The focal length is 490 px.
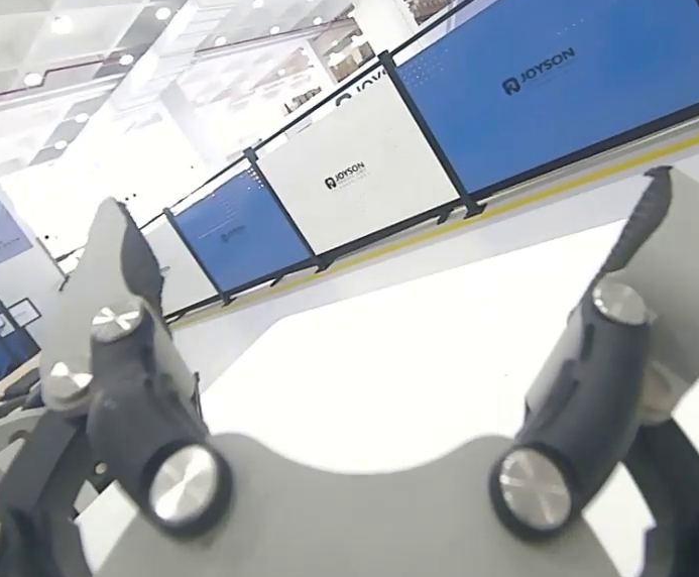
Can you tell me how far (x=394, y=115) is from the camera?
2.60 metres

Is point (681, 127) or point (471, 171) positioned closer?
point (681, 127)

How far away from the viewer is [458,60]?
221.7 centimetres

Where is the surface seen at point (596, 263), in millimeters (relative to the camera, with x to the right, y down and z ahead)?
(250, -29, 446)

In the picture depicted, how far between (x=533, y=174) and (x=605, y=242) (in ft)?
7.21

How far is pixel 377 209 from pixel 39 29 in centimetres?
605.2

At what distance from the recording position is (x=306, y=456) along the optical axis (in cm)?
48.8

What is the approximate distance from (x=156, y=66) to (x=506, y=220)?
7257 millimetres

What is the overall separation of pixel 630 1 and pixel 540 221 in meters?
1.05

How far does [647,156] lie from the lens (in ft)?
6.23

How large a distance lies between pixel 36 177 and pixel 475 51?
703.3cm

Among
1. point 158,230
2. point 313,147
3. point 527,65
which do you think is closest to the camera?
point 527,65

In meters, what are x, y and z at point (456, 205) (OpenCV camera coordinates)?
(0.699, -0.553, 2.786)

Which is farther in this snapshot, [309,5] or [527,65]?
[309,5]

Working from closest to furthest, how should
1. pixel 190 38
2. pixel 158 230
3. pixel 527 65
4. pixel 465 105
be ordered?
pixel 527 65 → pixel 465 105 → pixel 158 230 → pixel 190 38

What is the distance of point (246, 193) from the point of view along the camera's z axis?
360.2 cm

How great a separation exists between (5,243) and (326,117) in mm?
3866

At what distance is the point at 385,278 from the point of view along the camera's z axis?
8.813 ft

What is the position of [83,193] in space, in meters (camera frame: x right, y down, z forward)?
(-4.000, -1.529, 6.968)

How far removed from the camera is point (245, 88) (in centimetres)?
793.2

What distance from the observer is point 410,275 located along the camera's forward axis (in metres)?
2.51

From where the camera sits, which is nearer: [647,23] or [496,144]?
[647,23]

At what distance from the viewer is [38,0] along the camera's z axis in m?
5.43
